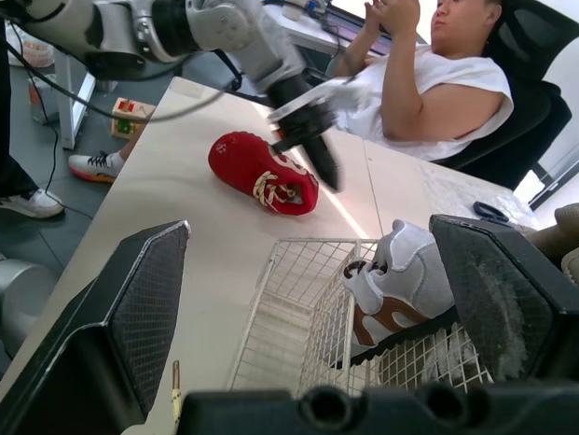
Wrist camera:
closer: point (497, 38) or point (424, 316) ... Point (424, 316)
closer: point (334, 167) or point (146, 296) ... Point (146, 296)
closer: point (327, 180) or point (361, 242) ... Point (361, 242)
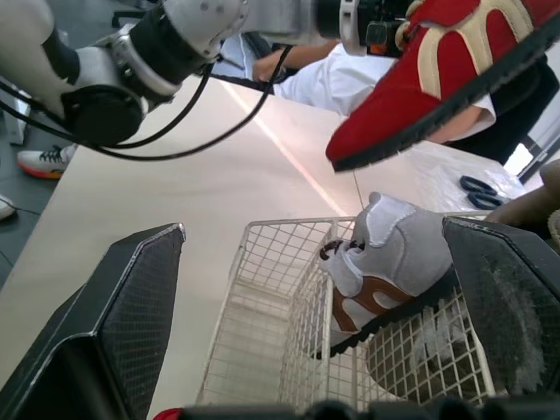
closer: point (517, 256) or point (278, 320) ... Point (517, 256)
closer: point (500, 25) or point (133, 249) ... Point (133, 249)
closer: point (135, 342) or point (53, 37) ... Point (135, 342)
